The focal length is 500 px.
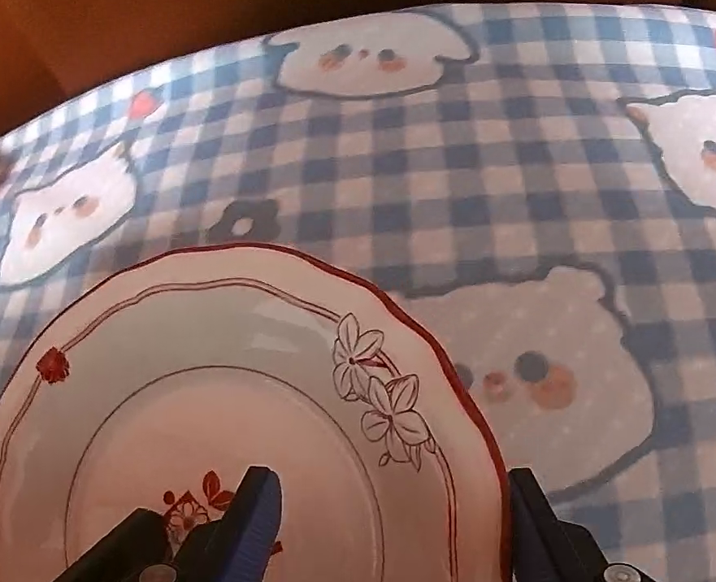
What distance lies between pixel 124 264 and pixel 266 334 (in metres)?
0.100

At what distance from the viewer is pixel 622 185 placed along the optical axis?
6.83 inches

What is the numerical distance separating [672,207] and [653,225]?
15mm

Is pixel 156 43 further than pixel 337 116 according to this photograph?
Yes

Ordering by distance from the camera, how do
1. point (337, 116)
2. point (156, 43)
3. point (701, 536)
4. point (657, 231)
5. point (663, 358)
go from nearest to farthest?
point (701, 536), point (663, 358), point (657, 231), point (337, 116), point (156, 43)

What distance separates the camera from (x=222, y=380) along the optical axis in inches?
5.80

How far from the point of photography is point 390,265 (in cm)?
17.4

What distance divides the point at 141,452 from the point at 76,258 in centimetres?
11.6

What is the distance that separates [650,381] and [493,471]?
2.81 inches

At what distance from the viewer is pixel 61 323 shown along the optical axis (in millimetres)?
148

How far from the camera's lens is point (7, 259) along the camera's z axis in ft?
0.753

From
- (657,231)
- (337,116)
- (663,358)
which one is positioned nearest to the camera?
(663,358)

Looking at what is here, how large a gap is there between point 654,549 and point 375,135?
0.615 feet

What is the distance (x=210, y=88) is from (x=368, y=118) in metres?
0.101

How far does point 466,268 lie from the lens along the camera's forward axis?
0.168 meters

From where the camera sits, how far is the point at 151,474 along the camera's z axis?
0.142 m

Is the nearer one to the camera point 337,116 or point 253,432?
point 253,432

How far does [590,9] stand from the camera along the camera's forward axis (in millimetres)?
212

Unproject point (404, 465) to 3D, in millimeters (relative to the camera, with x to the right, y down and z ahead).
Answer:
(11, 42, 116)

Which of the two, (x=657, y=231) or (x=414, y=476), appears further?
(x=657, y=231)

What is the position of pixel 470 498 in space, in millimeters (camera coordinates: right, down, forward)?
(25, 45, 101)

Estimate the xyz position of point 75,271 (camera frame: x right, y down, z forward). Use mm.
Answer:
(-132, -12, 208)

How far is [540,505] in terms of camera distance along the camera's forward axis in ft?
0.297
